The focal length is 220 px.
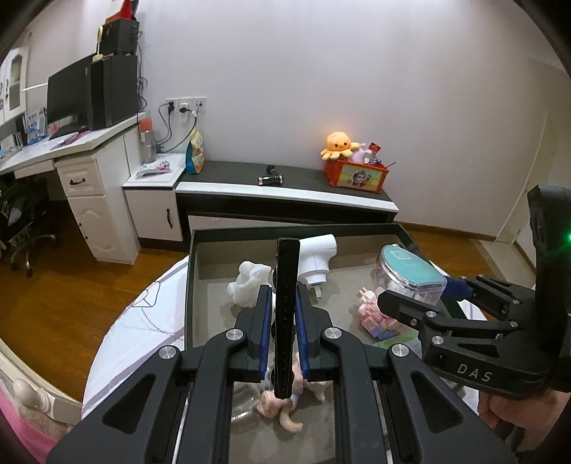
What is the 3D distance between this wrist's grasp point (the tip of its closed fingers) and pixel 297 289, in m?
0.020

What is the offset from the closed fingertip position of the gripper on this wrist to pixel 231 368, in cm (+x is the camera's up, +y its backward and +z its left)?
(-1.2, 6.5, 1.7)

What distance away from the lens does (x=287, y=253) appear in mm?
101

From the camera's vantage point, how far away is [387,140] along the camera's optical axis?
1.209 m

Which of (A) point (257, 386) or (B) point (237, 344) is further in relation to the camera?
(A) point (257, 386)

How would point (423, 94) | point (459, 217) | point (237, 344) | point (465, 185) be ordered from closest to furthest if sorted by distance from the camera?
1. point (237, 344)
2. point (423, 94)
3. point (465, 185)
4. point (459, 217)

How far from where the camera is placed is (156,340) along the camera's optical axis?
0.174 meters

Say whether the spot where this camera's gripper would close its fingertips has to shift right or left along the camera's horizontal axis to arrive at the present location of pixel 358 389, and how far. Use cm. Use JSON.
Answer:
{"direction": "right", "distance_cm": 2.3}

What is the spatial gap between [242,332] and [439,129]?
1.751 m

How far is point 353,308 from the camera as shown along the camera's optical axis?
23.6 cm

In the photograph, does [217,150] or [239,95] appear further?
[217,150]

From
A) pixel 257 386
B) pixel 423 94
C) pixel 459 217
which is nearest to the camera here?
pixel 257 386

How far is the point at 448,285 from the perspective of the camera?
146mm

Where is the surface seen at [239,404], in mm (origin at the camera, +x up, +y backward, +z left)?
(-144, -143, 34)

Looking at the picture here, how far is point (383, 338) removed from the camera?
192 mm

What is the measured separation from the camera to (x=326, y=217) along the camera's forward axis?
1106mm

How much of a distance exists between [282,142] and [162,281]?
3.773 ft

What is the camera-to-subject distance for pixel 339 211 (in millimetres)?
1087

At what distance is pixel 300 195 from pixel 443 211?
1.515 metres

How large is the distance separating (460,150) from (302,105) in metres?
1.331

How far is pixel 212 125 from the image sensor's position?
3.609 feet

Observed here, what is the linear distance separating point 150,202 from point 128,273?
42.5 cm

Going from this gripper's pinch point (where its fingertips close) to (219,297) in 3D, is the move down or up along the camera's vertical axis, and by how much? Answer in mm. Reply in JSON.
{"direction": "down", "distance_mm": 33}

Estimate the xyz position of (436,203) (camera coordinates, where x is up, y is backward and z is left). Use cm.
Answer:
(27.1, -154.7, -135.4)

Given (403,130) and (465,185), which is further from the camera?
(465,185)

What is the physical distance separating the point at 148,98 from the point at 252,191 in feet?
2.871

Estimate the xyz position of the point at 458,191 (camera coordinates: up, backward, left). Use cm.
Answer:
(39.2, -146.9, -159.7)
